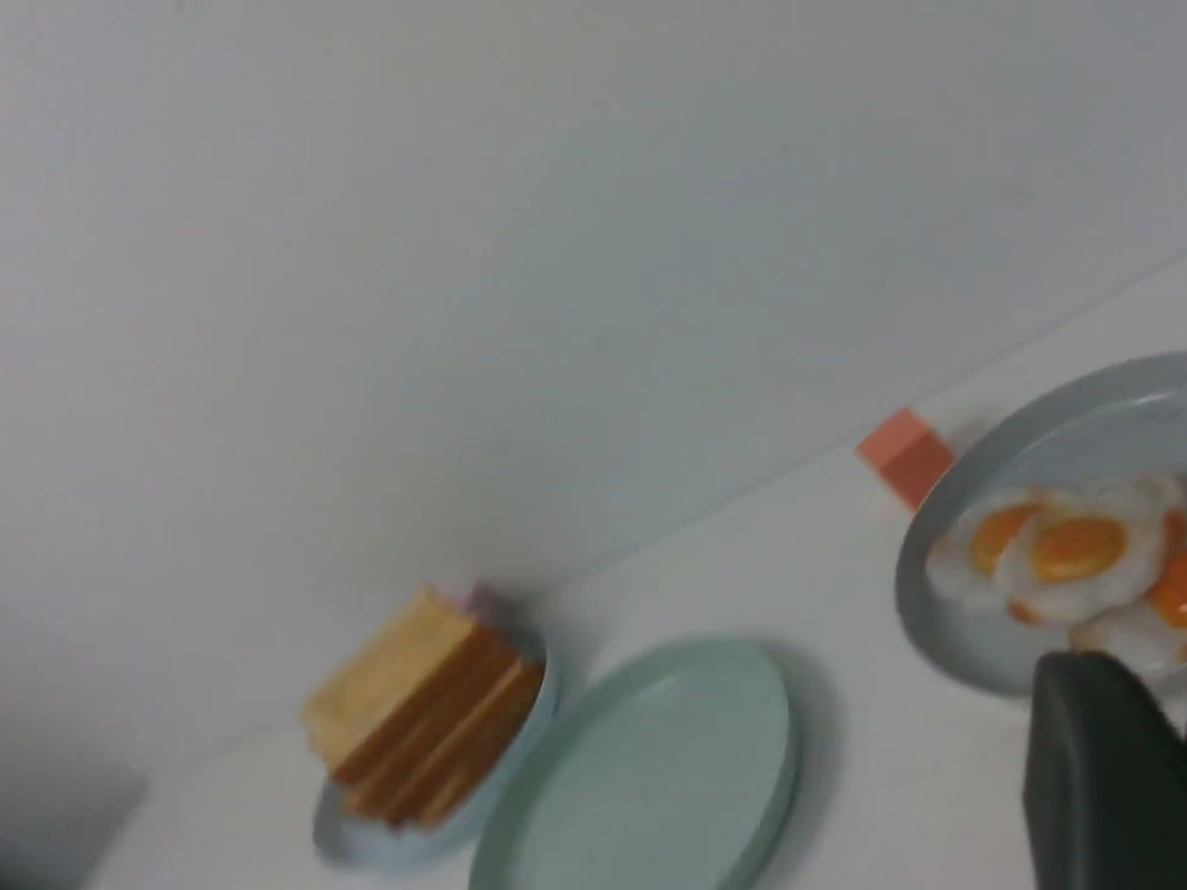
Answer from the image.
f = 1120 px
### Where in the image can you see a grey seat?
I don't see a grey seat.

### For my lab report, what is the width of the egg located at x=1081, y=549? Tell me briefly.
3.1 inches, roughly.

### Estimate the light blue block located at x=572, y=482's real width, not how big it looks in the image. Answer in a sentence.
I don't see a light blue block.

